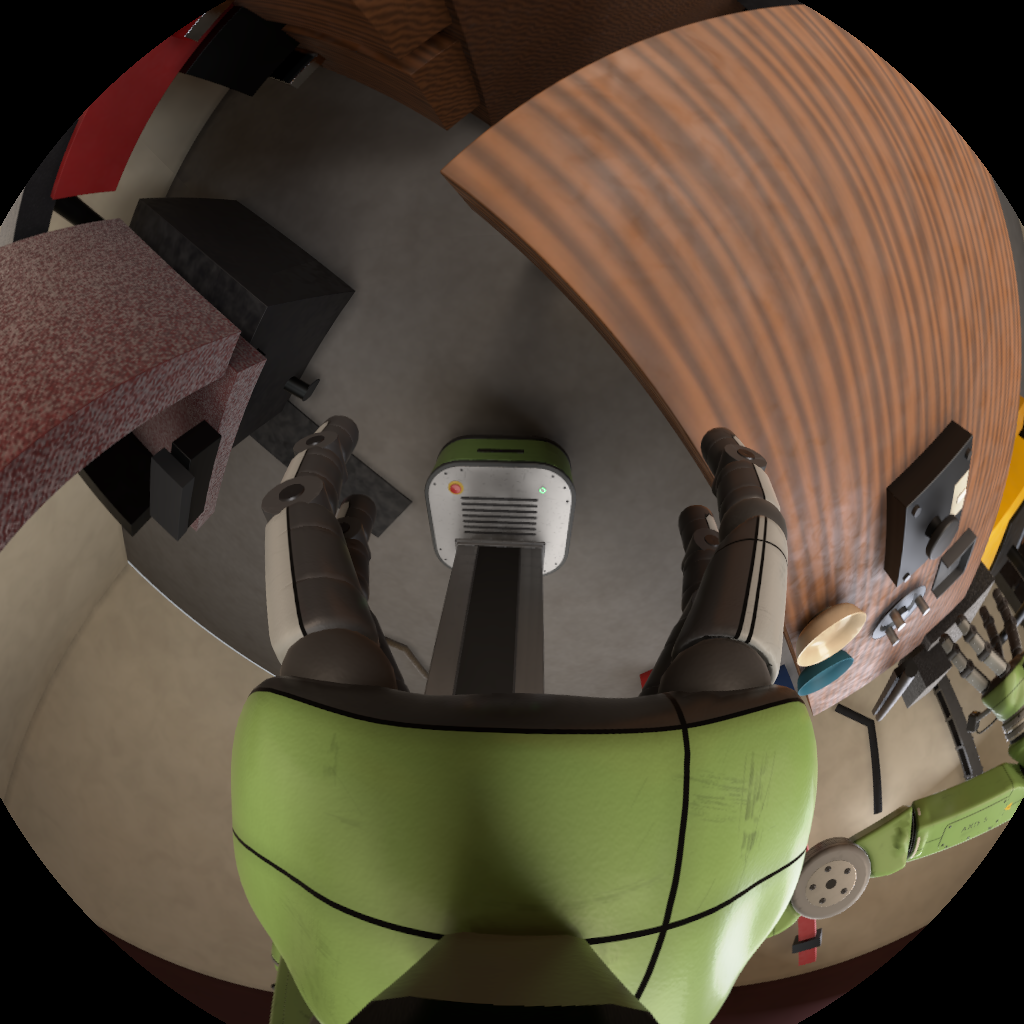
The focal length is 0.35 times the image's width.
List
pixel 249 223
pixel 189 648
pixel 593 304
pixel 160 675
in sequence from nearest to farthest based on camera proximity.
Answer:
pixel 593 304
pixel 249 223
pixel 160 675
pixel 189 648

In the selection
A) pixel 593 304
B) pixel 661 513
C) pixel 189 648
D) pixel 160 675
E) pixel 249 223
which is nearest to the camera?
pixel 593 304

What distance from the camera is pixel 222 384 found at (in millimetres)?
508

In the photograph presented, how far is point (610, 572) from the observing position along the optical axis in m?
1.561

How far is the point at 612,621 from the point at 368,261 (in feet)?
6.333

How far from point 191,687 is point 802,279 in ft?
13.530

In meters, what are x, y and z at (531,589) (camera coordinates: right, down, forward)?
(0.055, 0.220, 0.986)

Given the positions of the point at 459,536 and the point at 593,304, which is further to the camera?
the point at 459,536

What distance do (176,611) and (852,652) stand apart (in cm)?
454.4

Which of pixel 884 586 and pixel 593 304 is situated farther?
pixel 884 586

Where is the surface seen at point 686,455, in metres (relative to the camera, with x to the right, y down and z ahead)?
(0.646, -0.209, 1.189)

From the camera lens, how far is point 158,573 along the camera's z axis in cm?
198.3

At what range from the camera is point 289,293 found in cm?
61.7

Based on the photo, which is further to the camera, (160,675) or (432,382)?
(160,675)

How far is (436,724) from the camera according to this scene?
0.031 metres

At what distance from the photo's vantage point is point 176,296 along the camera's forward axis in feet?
1.115

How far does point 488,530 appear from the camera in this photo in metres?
1.119

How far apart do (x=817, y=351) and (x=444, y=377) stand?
1.040 m

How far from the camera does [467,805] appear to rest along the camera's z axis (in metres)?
0.023

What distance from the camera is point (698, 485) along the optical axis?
4.137ft

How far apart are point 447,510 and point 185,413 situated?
31.50 inches

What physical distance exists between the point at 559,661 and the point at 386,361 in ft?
6.196

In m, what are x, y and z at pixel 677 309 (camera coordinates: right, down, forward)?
(0.120, -0.147, 0.208)
